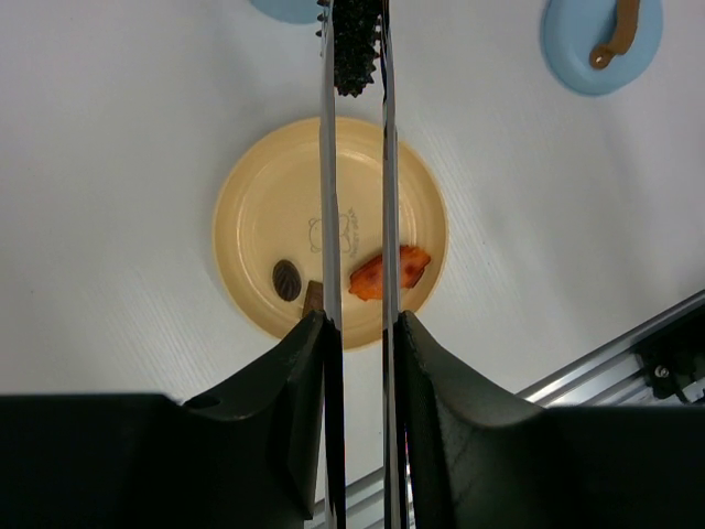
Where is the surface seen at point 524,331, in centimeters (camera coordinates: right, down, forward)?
(16.7, 6.6, 43.1)

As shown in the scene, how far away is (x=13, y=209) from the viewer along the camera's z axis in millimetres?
345

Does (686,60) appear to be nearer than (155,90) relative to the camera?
No

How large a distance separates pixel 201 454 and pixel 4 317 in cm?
43.3

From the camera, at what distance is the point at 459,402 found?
2.82 inches

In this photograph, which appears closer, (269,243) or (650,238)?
(269,243)

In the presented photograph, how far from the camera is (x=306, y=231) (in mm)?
379

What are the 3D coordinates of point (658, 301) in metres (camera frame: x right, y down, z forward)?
(0.317, 0.038, 0.450)

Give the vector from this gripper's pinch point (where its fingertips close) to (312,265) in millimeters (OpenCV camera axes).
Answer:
(-42, -19, 235)

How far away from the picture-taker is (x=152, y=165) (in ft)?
1.166

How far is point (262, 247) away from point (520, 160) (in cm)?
25.1

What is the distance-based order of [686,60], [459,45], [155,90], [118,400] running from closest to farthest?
[118,400]
[155,90]
[459,45]
[686,60]

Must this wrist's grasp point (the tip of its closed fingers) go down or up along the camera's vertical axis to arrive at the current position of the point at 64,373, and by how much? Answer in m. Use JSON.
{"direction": "down", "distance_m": 0.075}

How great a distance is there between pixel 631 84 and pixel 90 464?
1.657 feet

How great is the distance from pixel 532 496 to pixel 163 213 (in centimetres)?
38.2

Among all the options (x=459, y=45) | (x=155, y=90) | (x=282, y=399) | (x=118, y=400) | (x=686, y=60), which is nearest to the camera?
(x=118, y=400)

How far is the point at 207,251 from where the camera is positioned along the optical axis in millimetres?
373

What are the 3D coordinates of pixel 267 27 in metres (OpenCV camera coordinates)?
(-0.075, -0.196, 0.352)

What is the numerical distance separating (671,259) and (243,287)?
432 millimetres

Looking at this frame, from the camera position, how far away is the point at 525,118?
0.396 m

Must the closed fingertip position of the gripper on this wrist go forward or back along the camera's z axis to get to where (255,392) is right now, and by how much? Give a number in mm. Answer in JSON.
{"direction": "back", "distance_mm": 70}

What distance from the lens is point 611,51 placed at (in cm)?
36.4

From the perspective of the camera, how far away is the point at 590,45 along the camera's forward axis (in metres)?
0.372

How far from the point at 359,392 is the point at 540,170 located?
274mm

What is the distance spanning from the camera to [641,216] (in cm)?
43.0

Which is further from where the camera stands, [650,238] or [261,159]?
[650,238]

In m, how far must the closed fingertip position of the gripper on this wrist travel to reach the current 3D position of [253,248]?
0.244
